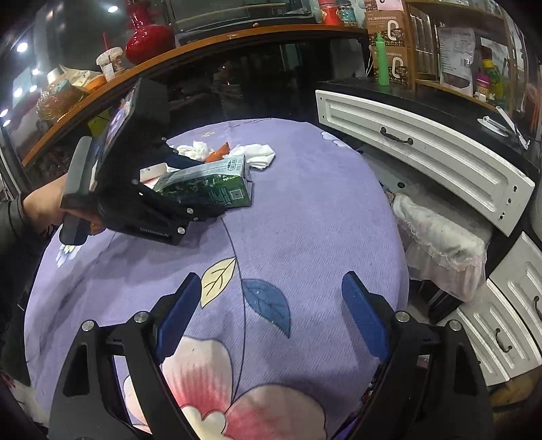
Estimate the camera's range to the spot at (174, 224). roughly 17.2 cm
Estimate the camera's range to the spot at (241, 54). roughly 154.2 cm
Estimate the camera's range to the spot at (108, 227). roughly 13.0 cm
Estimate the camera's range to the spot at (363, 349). roughly 10.7 cm
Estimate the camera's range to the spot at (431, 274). roughly 46.9 cm
